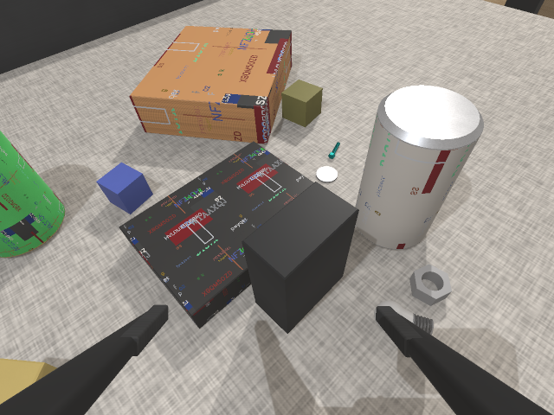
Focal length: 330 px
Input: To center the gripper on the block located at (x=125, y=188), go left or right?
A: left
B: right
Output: A
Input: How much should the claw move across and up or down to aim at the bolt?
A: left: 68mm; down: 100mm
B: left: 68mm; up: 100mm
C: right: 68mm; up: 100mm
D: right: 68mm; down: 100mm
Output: C
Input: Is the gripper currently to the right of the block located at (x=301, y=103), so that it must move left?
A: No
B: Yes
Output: A
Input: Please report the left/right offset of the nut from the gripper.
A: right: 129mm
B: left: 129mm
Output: A
